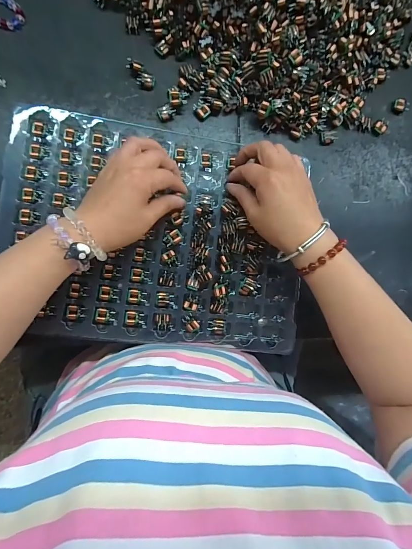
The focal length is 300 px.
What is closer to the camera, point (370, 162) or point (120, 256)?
point (120, 256)

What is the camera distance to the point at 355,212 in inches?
15.05

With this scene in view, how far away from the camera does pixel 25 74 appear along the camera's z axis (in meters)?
0.320

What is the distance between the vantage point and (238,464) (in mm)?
163

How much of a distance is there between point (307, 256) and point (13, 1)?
16.43 inches

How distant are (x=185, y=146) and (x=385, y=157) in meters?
0.266

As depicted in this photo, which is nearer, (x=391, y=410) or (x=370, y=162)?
(x=391, y=410)

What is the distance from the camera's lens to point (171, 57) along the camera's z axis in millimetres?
348

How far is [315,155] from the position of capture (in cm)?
37.6

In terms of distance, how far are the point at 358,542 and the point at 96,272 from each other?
11.27 inches

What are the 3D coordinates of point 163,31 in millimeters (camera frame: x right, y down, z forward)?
(-49, -279, 331)

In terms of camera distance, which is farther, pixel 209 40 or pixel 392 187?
pixel 392 187

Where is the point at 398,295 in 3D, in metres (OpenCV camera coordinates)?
(0.245, 0.026, 0.385)

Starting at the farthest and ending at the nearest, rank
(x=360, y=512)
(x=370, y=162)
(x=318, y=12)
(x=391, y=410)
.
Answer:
(x=370, y=162)
(x=318, y=12)
(x=391, y=410)
(x=360, y=512)

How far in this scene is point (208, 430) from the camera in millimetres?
172

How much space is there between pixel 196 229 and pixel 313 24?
264mm

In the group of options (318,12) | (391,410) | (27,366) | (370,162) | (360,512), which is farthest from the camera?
(27,366)

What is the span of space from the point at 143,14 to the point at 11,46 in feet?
0.492

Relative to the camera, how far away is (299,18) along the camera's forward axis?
0.321 metres

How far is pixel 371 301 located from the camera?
279mm

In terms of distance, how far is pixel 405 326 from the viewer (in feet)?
0.914

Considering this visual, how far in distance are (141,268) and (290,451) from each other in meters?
0.223

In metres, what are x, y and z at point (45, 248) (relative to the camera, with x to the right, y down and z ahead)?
(-0.133, -0.022, 0.245)
